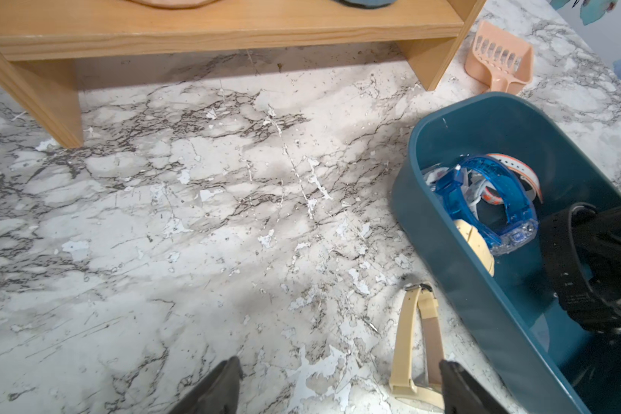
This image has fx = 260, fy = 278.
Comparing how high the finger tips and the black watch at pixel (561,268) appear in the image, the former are lower.
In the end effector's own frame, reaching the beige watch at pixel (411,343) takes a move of 4.9 cm right, 5.2 cm down and 5.7 cm forward.
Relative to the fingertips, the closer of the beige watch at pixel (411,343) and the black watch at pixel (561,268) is the beige watch.
